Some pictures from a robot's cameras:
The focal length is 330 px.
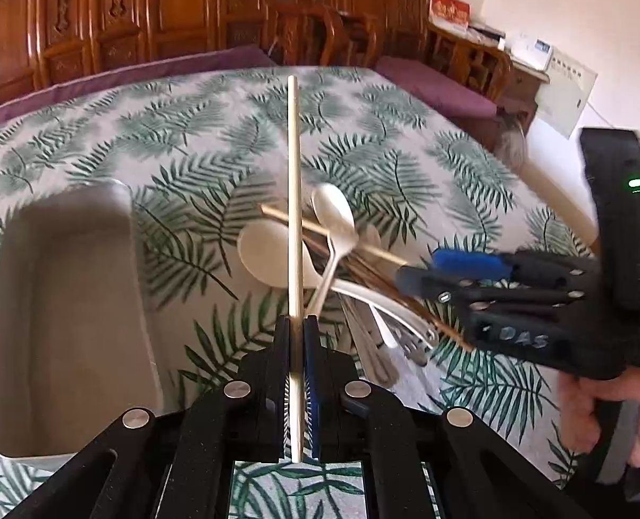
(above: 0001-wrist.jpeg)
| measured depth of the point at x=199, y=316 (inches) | 8.6 |
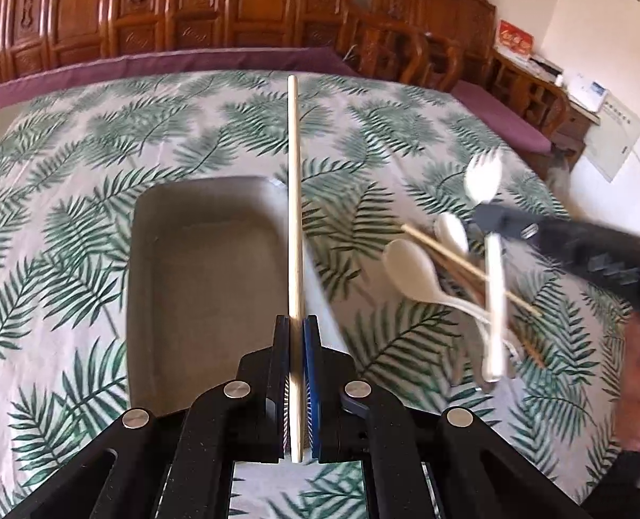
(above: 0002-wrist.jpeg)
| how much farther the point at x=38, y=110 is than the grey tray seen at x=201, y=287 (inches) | 4.9 |
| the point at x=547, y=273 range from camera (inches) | 13.5 |
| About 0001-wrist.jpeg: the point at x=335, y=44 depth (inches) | 26.5 |
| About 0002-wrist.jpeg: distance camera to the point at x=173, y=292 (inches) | 9.1 |
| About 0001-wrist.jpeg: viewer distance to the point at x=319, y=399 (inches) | 3.0 |
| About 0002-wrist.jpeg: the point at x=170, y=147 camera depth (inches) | 13.6 |
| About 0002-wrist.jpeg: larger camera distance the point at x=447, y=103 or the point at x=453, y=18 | point at x=453, y=18 |
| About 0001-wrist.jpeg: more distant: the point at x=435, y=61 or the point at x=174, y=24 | point at x=435, y=61 |
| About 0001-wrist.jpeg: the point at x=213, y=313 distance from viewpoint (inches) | 8.8 |
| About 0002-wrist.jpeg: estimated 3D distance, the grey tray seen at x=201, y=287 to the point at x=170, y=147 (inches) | 8.2 |
